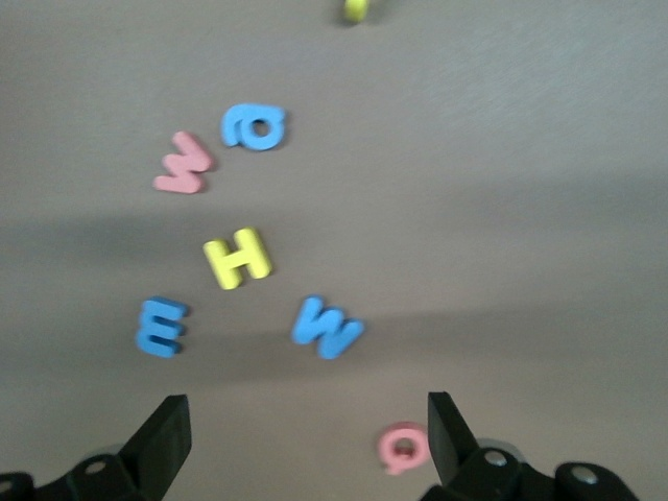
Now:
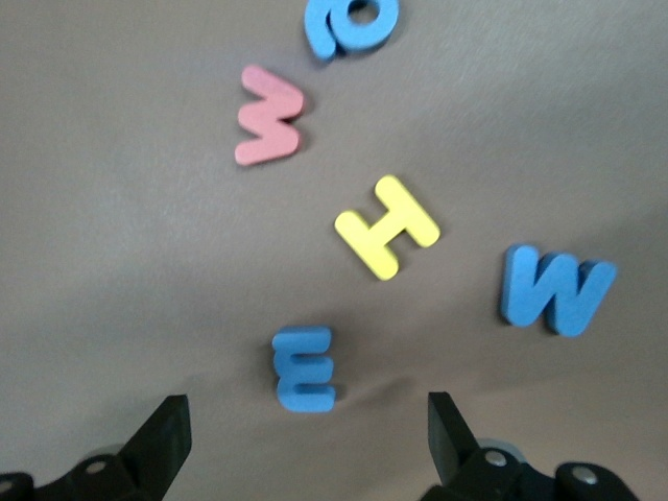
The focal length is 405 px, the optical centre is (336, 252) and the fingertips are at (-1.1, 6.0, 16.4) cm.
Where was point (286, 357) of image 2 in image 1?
[149, 316]
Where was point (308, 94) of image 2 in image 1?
[214, 161]
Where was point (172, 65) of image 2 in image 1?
[133, 107]
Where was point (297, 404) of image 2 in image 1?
[147, 347]
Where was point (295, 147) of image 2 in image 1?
[194, 191]
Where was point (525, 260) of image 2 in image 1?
[312, 305]
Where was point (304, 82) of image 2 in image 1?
[214, 152]
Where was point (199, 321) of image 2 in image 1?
[103, 272]
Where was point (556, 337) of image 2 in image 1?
[320, 356]
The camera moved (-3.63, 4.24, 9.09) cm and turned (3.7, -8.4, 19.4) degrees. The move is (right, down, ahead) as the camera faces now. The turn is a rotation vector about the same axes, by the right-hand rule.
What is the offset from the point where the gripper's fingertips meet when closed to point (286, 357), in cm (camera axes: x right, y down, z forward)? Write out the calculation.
Match in image 1: (149, 316)
Lens distortion: small
Without the rotation = (149, 316) rotated by (-3.7, 8.4, -19.4) degrees = (248, 386)
Disparity in x = 248 − 286 = -38 px
Pixels from centre = 248 − 336 = -88 px
Depth = (focal length × move right − pixels from centre × move ahead) / disparity = (405 × (-3.63) − (-88) × 9.09) / (-38) = (-1470.15 − (-799.92)) / (-38) = -670.23 / (-38) = 17.6 cm
Right of the camera = (x − centre x) × depth / focal length = (286 − 336) × 17.6 / 405 = -2.2 cm
Down from the camera = (y − centre y) × depth / focal length = (357 − 252) × 17.6 / 405 = 4.6 cm
Offset = (right, down, depth) − fingertips = (-2.2, 4.6, 17.6) − (-1.1, 6.0, 16.4) = (-1.1, -1.4, 1.2) cm
Between the fingers? maybe
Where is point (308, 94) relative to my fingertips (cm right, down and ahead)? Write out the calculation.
Match in image 1: (214, 161)
Lens distortion: small
Without the rotation = (214, 161) rotated by (-3.7, 8.4, -19.4) degrees = (259, 224)
Disparity in y = 224 − 94 = 130 px
Pixels from centre = 224 − 252 = -28 px
Depth = (focal length × move down − pixels from centre × move ahead) / disparity = (405 × 4.24 − (-28) × 9.09) / 130 = (1717.2 − (-254.52)) / 130 = 1971.72 / 130 = 15.2 cm
Right of the camera = (x − centre x) × depth / focal length = (308 − 336) × 15.2 / 405 = -1.1 cm
Down from the camera = (y − centre y) × depth / focal length = (94 − 252) × 15.2 / 405 = -5.9 cm
Offset = (right, down, depth) − fingertips = (-1.1, -5.9, 15.2) − (-1.1, 6.0, 16.4) = (0.0, -11.9, -1.2) cm
Between the fingers? no
